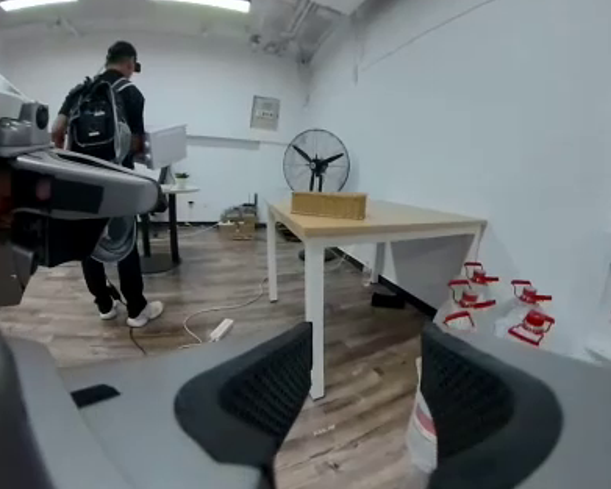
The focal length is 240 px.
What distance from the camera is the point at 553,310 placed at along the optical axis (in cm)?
66.3

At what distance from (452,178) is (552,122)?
62.9 centimetres

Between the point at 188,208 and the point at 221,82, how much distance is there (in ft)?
6.403

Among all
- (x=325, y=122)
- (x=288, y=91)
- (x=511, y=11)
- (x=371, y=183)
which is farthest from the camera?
(x=288, y=91)

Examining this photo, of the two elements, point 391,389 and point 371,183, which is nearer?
point 391,389

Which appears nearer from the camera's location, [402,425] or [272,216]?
[402,425]

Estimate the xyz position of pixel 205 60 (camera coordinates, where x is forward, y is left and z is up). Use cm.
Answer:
(293.4, 165.3, 261.9)

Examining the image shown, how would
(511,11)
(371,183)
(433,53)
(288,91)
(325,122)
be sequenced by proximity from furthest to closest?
(288,91), (325,122), (371,183), (433,53), (511,11)

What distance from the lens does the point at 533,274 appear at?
75.4 centimetres

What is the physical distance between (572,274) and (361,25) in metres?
2.920

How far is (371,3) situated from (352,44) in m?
0.504

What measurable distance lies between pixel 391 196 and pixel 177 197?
3.218 m

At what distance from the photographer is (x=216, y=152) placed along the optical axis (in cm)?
348.5

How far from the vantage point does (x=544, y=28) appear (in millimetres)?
443

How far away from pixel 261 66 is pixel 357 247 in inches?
125.87

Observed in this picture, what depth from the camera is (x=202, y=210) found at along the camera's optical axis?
12.120 feet

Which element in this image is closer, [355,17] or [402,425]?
[402,425]

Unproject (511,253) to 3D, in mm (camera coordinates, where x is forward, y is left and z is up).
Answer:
(853, -961, -77)

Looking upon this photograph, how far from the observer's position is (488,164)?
91.5 centimetres

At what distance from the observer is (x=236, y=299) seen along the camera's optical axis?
1.746 m

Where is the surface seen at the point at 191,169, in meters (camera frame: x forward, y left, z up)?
(3.470, 1.758, 1.069)

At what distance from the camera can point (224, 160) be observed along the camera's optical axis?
355.2 cm

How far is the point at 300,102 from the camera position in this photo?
11.565 feet
